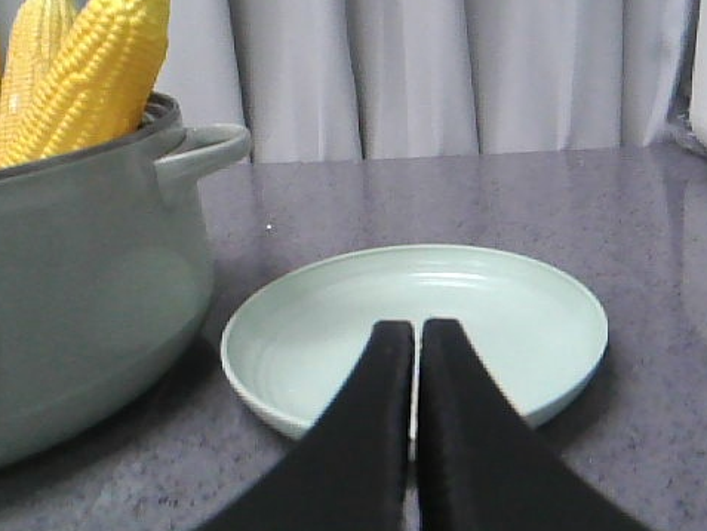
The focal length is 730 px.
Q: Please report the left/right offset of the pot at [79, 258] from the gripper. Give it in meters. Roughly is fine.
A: Left 0.14m
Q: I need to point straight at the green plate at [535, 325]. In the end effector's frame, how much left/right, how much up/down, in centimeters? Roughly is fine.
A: Right 7cm / down 14cm
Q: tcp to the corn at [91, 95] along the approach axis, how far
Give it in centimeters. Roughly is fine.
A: 23cm
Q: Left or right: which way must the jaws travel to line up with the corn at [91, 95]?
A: Left
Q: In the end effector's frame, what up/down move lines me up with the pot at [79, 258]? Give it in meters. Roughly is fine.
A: Down 0.07m
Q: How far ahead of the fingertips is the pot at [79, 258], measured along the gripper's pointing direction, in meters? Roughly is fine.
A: 0.18m
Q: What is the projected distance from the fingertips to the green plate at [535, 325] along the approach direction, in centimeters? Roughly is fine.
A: 25cm
